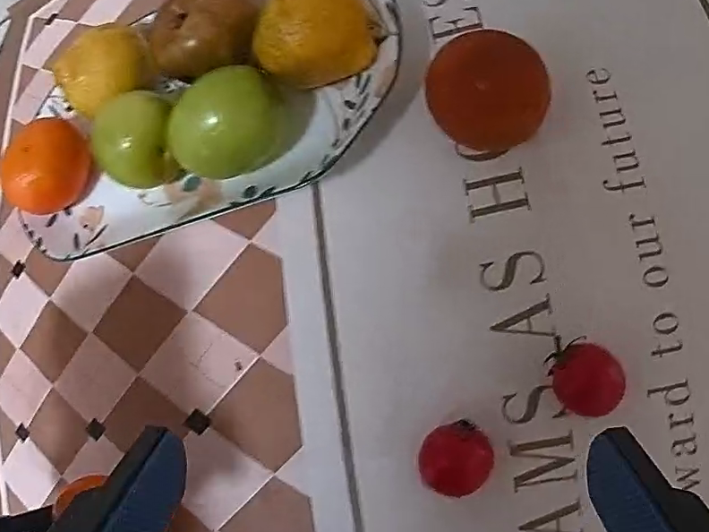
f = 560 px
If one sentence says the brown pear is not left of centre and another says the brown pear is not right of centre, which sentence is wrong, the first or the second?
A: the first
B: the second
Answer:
A
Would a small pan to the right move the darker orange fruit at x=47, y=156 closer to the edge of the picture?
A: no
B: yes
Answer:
B
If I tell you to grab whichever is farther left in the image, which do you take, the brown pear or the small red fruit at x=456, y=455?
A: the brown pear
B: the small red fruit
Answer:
A
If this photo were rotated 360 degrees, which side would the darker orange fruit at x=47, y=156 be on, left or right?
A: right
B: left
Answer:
B
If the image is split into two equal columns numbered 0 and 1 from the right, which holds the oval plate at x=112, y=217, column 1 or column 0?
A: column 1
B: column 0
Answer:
A
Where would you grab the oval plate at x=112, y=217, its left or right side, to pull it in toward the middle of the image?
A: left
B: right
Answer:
B
